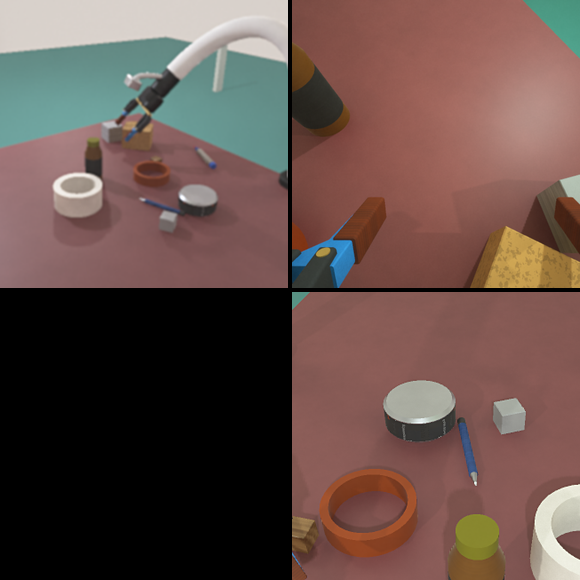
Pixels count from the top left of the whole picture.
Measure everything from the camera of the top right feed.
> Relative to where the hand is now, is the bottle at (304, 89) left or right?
left
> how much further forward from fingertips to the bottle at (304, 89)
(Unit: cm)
5.5
